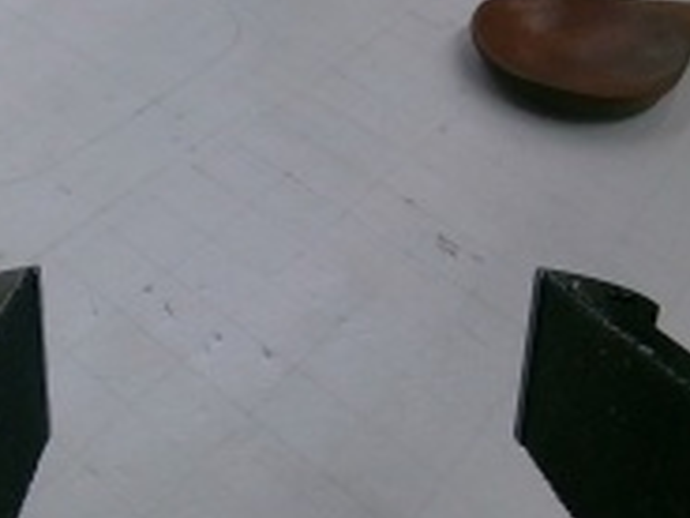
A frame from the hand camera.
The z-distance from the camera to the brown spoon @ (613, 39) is 354 mm.
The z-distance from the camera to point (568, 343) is 100 mm.
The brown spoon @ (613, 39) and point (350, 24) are 106 mm apart.
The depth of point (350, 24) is 347 mm.
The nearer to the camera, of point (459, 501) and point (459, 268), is point (459, 501).
